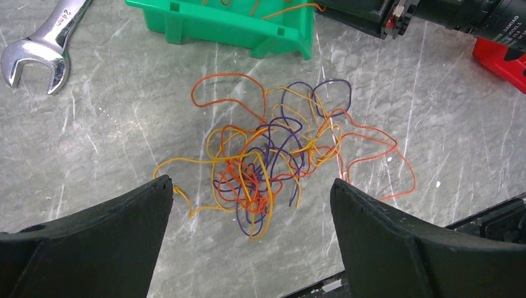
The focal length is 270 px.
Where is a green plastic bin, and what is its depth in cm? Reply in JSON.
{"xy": [213, 22], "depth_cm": 21.5}
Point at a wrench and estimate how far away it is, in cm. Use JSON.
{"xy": [41, 48], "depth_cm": 23.5}
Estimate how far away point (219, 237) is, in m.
0.307
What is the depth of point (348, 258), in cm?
11.6
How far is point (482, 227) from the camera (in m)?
0.447
